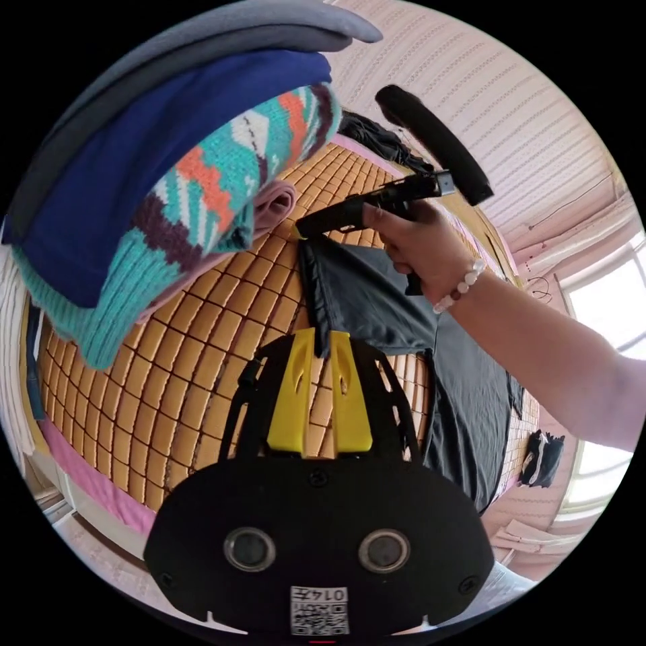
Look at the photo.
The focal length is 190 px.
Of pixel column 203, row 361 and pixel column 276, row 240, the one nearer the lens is pixel column 203, row 361.
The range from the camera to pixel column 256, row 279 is 19.2cm.
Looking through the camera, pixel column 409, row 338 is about 26.2cm away.
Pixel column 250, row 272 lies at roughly 19.2cm from the camera.
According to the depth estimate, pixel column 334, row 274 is 23.7cm from the camera.
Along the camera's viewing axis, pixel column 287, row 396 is 7.7cm out.
